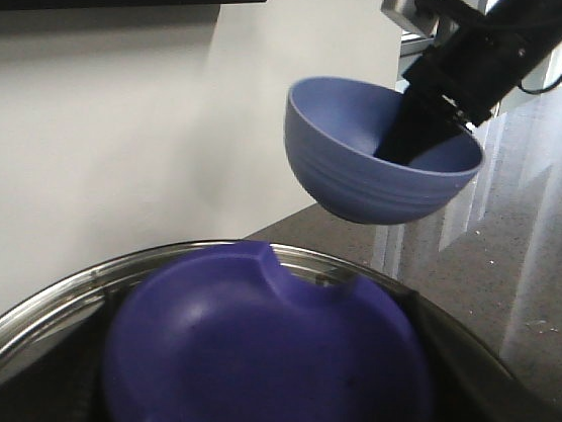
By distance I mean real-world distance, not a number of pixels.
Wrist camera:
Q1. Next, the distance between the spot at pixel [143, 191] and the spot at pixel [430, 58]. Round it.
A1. My estimate is 30 cm.

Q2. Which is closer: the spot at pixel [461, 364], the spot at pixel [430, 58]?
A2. The spot at pixel [461, 364] is in front.

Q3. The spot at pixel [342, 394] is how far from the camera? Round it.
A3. Approximately 9 cm.

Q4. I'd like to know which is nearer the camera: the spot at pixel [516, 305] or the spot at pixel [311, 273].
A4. The spot at pixel [311, 273] is closer to the camera.

